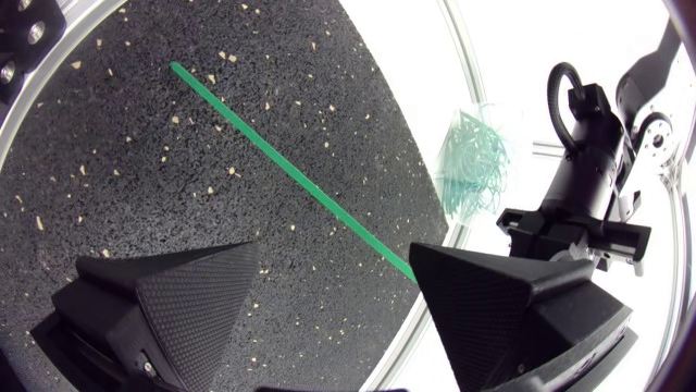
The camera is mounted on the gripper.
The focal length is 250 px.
Could you estimate how far the point at (247, 163) is from the camera? Answer in millimetres.
179
In terms of distance from the camera, does the point at (150, 207) exceed the point at (278, 192)?
No.
Guess how far the point at (284, 292) is from the lens. Answer in millimetres.
218
For this image, determine the depth of the green strip at (286, 166). Answer in millimetres.
204
How far is the point at (356, 345) from where the picture was taken? Answer in millimetres.
320
What's the depth to the point at (138, 176)? Answer in millimetres.
122
